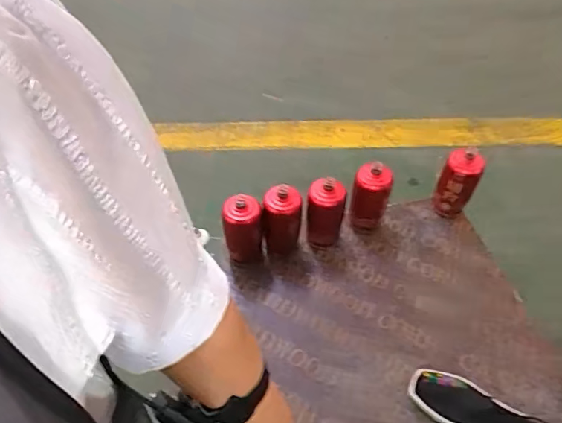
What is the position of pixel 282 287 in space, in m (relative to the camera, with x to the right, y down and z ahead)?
(0.004, 0.157, 0.970)

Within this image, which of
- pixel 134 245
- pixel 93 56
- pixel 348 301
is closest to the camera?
pixel 93 56

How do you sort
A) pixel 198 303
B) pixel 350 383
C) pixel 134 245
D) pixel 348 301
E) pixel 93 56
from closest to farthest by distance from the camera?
pixel 93 56 < pixel 134 245 < pixel 198 303 < pixel 350 383 < pixel 348 301

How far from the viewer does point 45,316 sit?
166 mm

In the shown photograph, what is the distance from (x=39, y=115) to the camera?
0.502 feet

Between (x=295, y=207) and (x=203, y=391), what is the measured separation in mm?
555

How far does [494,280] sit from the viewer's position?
0.967 meters

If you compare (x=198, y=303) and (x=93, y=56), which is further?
(x=198, y=303)

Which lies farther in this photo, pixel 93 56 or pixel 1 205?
pixel 93 56

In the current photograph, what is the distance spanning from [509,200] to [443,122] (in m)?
0.310

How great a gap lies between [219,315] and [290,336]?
629 millimetres

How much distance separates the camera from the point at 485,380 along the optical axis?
86.4 centimetres

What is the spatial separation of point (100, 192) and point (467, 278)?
3.046 feet

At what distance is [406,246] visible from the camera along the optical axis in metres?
1.024

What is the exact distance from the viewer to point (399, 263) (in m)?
1.007

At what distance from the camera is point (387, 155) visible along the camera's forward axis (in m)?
1.273

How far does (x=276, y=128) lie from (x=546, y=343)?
0.852 metres

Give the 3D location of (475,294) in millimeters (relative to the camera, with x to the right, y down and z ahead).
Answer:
(401, 171, 960)

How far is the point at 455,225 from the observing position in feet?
3.425

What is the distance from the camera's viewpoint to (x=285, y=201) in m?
0.913

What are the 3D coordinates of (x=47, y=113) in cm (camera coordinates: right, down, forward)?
(-7.8, -3.3, 15.5)

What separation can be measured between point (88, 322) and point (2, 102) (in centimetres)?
8.8

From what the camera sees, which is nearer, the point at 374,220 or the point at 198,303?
the point at 198,303
